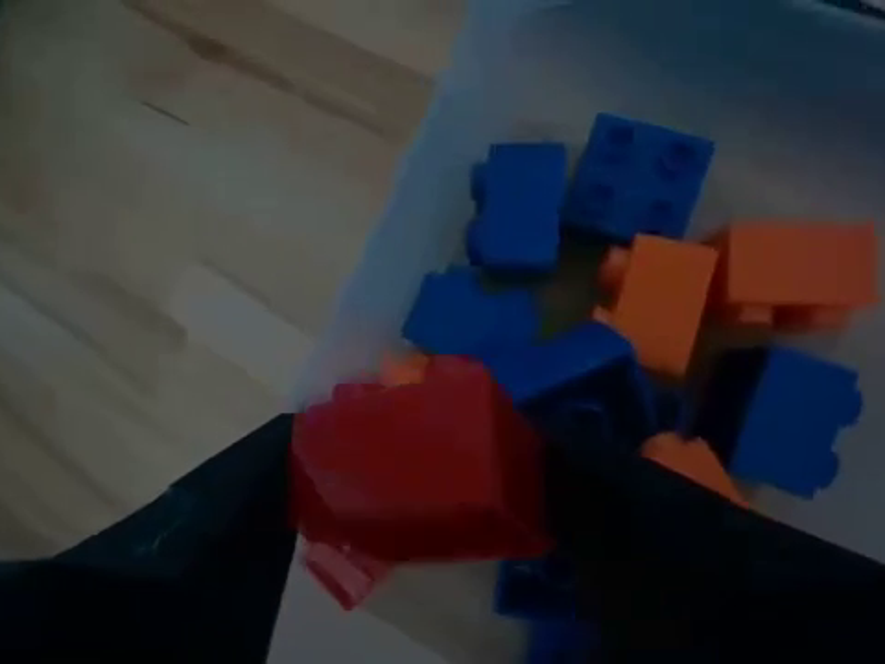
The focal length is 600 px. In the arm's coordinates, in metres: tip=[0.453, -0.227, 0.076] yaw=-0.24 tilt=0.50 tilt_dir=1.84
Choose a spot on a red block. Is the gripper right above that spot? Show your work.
Red block: pixel (417, 458)
Where the gripper would land: (429, 438)
Error right in the image: about 0.002 m
Error up in the image: about 0.000 m
Image right, in the arm's axes = (cos(yaw), sin(yaw)) = (cos(-0.24), sin(-0.24)) = (0.971, -0.238)
Image up, in the arm's axes = (-sin(yaw), cos(yaw)) = (0.238, 0.971)
Move = error right * image right + error up * image up = 0.002 * (0.971, -0.238) + 0.000 * (0.238, 0.971) = (0.002, 0.000) m
Goal = tip + move = (0.453, -0.227) + (0.002, 0.000) = (0.455, -0.227) m
Distance to move = sqrt(0.002^2 + 0.000^2) = 0.002 m
Lined up (within 0.02 m)? 0.002 < 0.02, so yes
